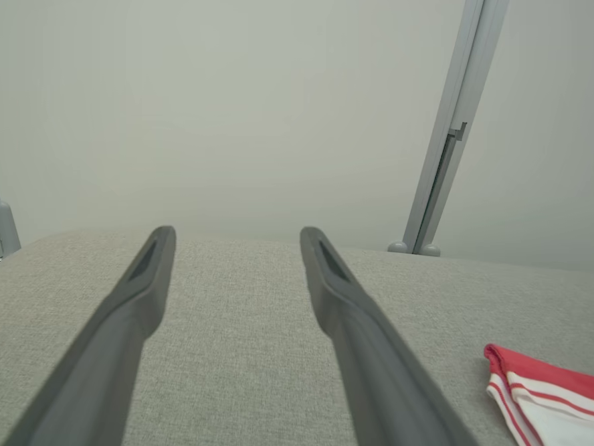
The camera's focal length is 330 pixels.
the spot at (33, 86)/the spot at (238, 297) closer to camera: the spot at (238, 297)
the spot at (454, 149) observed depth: 68.9 cm
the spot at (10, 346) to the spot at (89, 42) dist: 61.4 cm
